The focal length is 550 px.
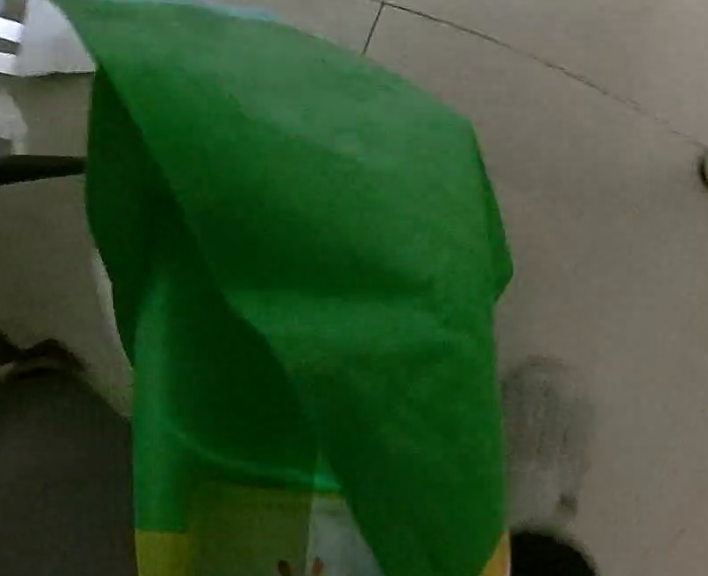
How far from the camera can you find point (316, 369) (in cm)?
5.3

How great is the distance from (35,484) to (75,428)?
11.0 centimetres

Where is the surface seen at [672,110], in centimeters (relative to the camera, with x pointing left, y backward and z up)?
(-33.5, -48.5, 19.3)

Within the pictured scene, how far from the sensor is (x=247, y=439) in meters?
0.056

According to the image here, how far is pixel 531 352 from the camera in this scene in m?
0.558

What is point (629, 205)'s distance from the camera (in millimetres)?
513

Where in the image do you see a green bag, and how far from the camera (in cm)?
(293, 303), 5.4 cm

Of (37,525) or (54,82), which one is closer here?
(37,525)

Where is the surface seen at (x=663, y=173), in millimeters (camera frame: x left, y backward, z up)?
(-322, -500, 125)

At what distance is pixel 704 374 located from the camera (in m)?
0.521

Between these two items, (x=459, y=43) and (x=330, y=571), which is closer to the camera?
(x=330, y=571)

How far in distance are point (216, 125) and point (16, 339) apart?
0.802 m

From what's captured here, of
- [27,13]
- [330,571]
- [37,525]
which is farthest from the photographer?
[27,13]

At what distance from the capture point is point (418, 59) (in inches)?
20.88

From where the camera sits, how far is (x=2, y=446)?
20.08 inches

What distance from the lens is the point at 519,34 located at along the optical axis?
505 mm

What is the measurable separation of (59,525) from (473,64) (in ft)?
2.131

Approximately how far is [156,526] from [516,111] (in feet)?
1.785
